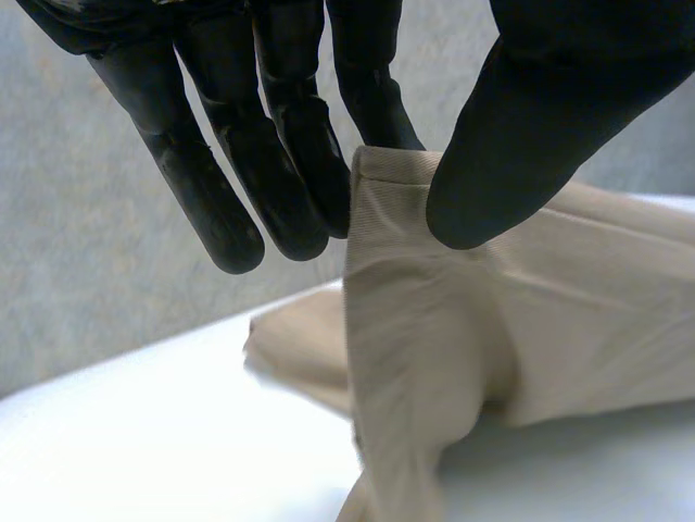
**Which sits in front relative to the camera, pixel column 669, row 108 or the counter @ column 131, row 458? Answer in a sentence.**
The counter @ column 131, row 458 is nearer the lens.

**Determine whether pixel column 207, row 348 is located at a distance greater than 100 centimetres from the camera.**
No.

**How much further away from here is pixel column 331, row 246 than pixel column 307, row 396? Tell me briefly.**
About 33.7 centimetres.

